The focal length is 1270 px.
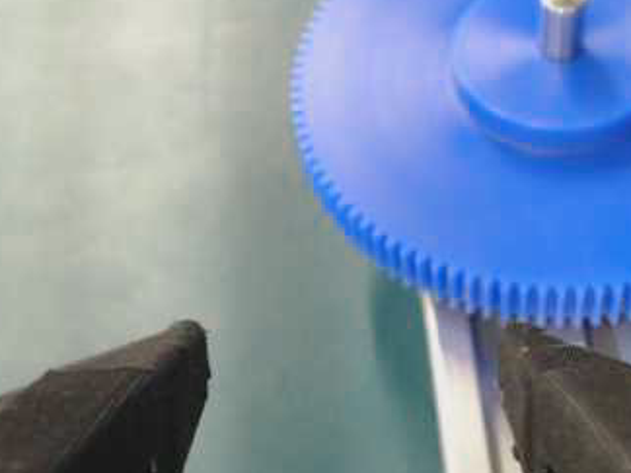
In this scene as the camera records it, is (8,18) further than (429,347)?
Yes

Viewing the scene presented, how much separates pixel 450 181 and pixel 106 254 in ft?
0.40

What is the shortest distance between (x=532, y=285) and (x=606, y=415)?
198 mm

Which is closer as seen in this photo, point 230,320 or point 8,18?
point 230,320

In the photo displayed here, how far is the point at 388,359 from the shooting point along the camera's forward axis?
1.180 feet

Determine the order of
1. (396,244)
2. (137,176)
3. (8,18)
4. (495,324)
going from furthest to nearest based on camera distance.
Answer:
(8,18), (137,176), (495,324), (396,244)

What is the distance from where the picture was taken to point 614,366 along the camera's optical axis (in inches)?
5.04

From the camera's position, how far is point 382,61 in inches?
14.00

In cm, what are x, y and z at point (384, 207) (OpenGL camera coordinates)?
(1.8, 0.7, -32.7)

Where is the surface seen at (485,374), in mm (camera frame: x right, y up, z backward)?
(47, -38, -345)

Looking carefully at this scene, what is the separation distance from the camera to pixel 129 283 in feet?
1.27

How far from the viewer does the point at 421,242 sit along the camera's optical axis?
31.9 centimetres

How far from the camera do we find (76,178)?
414 mm

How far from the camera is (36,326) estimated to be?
0.38 m

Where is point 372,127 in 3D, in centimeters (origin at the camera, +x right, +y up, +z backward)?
(1.5, 2.9, -34.3)

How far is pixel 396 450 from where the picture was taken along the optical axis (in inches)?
13.45

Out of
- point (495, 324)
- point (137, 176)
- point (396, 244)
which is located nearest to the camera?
point (396, 244)

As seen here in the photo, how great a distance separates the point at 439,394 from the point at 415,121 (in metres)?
0.07

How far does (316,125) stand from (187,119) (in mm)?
90

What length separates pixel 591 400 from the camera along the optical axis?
0.12 metres

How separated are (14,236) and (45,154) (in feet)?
0.11

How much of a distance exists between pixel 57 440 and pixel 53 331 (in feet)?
0.92

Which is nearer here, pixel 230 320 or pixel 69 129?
pixel 230 320
